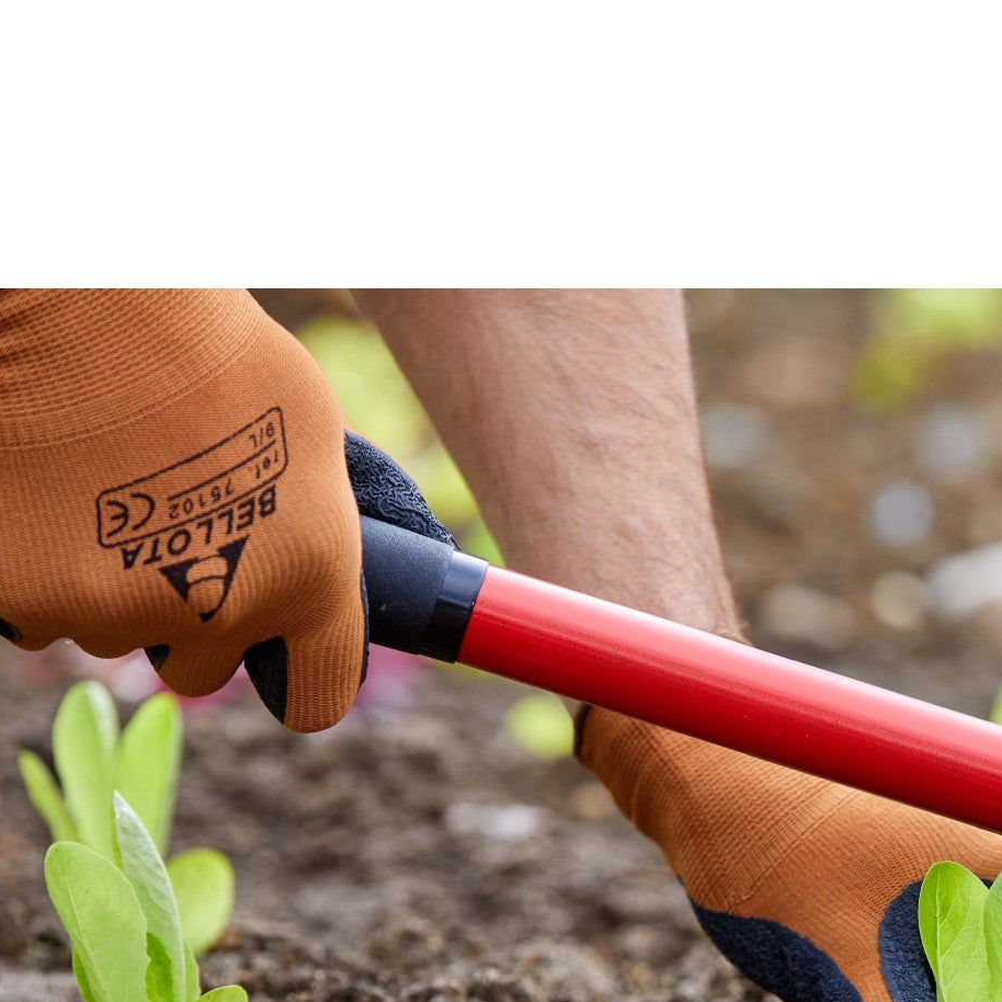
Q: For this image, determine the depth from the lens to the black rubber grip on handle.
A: About 74.0 cm.
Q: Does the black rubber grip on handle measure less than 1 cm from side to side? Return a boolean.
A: false
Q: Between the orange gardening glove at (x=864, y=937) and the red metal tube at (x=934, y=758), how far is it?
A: Roughly 6.3 cm in a straight line.
